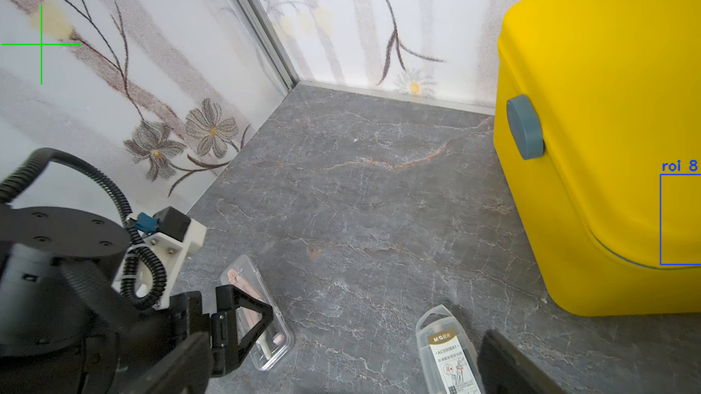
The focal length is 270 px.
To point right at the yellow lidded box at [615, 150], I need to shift 146 mm right and 44 mm up.
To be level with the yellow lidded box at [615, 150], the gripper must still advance 77 mm.
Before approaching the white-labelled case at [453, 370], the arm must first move 94 mm right and 133 mm down.
